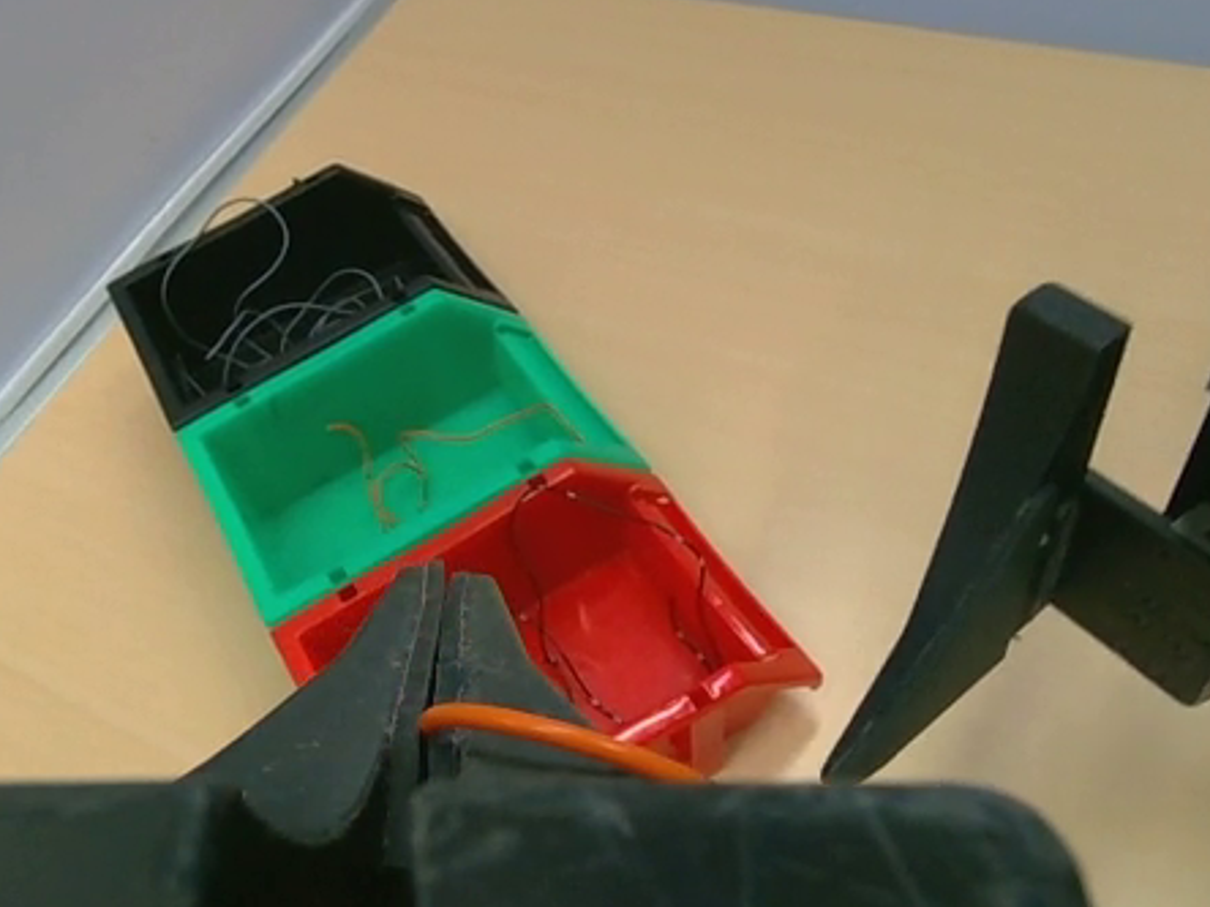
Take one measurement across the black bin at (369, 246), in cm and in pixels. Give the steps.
True size: about 17.9 cm
Edges: (135, 341), (442, 228)
Size in pixels = sqrt((442 - 135)^2 + (341 - 228)^2) = 327 px
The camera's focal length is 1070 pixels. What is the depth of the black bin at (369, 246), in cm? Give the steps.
Depth = focal length * true size / size in pixels = 1070 * 17.9 / 327 = 58.6 cm
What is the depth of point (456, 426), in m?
0.56
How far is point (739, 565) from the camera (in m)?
0.49
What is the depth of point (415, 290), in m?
0.51
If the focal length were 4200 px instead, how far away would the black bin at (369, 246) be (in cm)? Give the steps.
Depth = focal length * true size / size in pixels = 4200 * 17.9 / 327 = 229.9 cm
